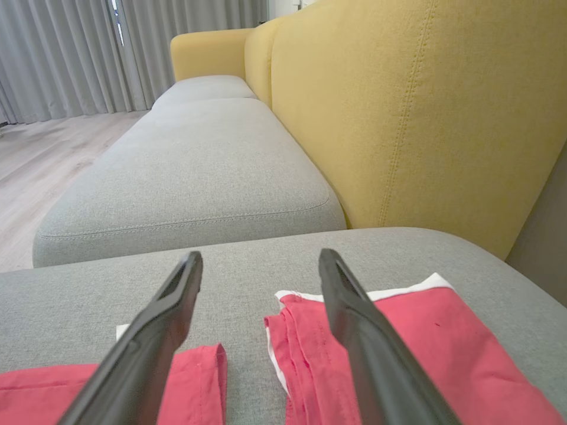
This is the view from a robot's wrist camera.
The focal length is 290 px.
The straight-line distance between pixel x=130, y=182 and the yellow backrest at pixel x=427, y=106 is 49.7 cm.
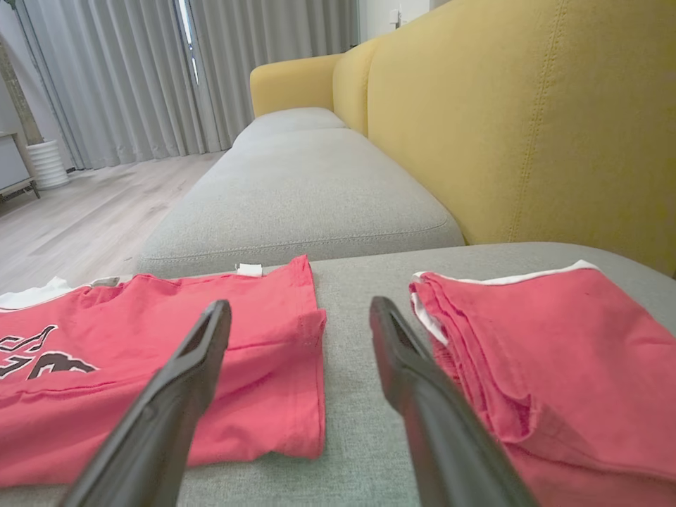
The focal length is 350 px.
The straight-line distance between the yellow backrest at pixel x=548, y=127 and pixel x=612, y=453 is 42.3 cm.
